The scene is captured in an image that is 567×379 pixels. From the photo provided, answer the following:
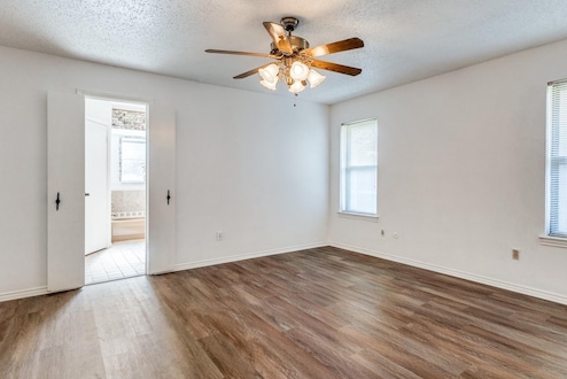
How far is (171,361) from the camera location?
7.17 ft

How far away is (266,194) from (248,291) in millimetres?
1910

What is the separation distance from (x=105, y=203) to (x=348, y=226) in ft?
14.0

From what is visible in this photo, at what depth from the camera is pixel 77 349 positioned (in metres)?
2.39

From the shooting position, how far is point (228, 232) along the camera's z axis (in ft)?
15.6

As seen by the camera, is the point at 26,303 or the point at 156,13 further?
the point at 26,303

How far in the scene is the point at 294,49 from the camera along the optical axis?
7.90 feet

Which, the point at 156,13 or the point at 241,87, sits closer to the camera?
the point at 156,13

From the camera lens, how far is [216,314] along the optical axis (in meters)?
2.91

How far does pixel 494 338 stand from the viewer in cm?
232

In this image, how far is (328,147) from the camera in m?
5.75

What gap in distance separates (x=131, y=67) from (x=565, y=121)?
15.9ft

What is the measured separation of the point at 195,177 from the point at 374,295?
111 inches

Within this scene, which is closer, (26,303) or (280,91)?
(26,303)

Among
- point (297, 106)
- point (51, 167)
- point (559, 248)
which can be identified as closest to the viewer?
point (559, 248)

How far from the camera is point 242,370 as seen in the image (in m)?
2.05

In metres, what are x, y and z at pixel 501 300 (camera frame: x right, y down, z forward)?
(2.21, 1.12, 3.03)

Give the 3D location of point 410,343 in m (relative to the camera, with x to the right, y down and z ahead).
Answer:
(0.96, 1.16, 2.29)

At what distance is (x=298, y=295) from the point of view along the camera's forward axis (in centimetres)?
331

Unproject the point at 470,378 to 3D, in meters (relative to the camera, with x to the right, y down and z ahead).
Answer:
(1.16, 1.16, 1.86)

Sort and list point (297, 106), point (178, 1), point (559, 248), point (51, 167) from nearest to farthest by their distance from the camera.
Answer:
1. point (178, 1)
2. point (559, 248)
3. point (51, 167)
4. point (297, 106)

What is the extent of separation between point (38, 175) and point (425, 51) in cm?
438

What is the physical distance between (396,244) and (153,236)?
11.1 ft
